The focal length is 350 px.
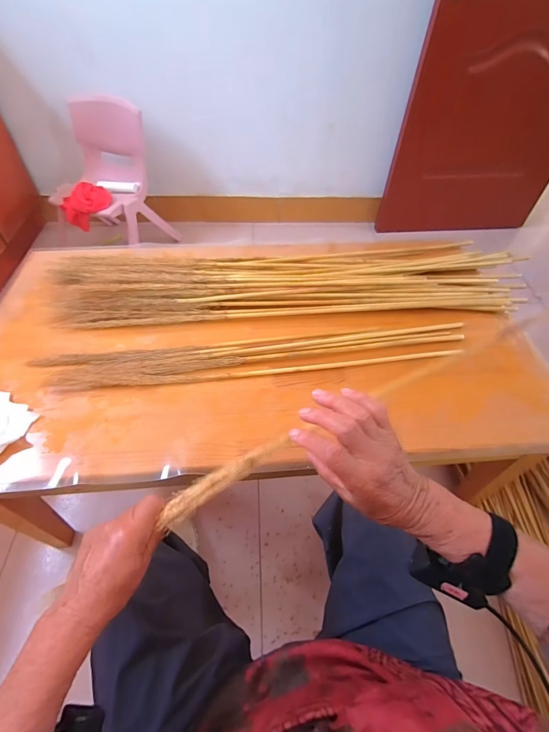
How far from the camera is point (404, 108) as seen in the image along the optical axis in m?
1.226

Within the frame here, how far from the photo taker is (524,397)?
603mm

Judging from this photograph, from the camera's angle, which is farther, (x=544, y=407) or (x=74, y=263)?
(x=74, y=263)

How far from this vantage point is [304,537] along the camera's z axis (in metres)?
0.841

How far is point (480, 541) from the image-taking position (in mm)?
306

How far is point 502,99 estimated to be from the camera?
1.265m

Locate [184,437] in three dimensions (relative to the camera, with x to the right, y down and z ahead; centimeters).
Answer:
(-14.2, 11.3, 55.7)

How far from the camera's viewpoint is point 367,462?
0.982 ft

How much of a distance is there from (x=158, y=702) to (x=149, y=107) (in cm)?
178.3

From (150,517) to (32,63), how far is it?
1.672 metres

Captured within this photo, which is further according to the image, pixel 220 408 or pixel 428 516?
pixel 220 408

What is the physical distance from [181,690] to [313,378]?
0.450 meters

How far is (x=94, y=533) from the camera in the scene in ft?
1.126

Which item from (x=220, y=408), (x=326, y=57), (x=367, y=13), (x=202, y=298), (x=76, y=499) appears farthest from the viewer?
(x=326, y=57)

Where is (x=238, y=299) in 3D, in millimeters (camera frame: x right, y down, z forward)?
(-72, -133, 701)

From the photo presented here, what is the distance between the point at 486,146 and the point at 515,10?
0.399 metres

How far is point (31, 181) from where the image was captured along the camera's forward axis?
135.9cm

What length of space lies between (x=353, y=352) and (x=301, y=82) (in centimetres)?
128.1

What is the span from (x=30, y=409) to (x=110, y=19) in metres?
1.470

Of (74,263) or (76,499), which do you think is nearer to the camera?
(74,263)

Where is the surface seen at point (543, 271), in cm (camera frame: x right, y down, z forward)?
(108.6, -38.3, 142.1)

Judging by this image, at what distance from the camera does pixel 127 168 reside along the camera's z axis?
1268 mm

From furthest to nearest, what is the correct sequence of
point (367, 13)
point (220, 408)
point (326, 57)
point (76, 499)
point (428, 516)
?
1. point (326, 57)
2. point (367, 13)
3. point (76, 499)
4. point (220, 408)
5. point (428, 516)
